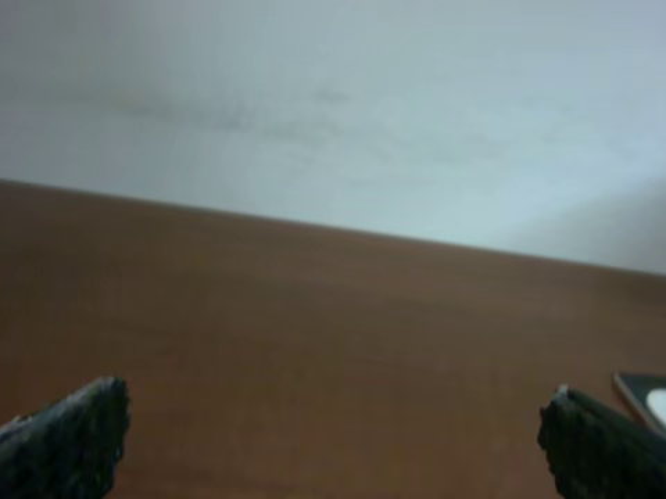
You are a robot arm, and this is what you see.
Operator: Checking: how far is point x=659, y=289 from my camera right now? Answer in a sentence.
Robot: Looking through the camera, point x=659, y=289 is about 22.2 inches away.
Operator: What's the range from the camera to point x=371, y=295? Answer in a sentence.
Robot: Point x=371, y=295 appears at a camera distance of 18.8 inches.
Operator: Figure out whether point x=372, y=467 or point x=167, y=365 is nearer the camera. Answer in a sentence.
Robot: Between point x=372, y=467 and point x=167, y=365, the nearer to the camera turns out to be point x=372, y=467.
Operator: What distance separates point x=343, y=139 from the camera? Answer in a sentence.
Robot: Judging by eye, point x=343, y=139 is 22.2 inches from the camera.
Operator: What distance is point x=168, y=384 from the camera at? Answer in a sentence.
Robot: The picture puts point x=168, y=384 at a depth of 13.4 inches.
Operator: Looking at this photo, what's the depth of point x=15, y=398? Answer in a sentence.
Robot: The distance between the lens and point x=15, y=398 is 12.4 inches.
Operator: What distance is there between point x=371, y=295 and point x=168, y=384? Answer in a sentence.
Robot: Point x=371, y=295 and point x=168, y=384 sit about 8.7 inches from each other.
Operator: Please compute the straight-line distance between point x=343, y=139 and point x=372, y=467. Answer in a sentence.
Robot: A string stretched from point x=343, y=139 to point x=372, y=467 would measure 15.3 inches.
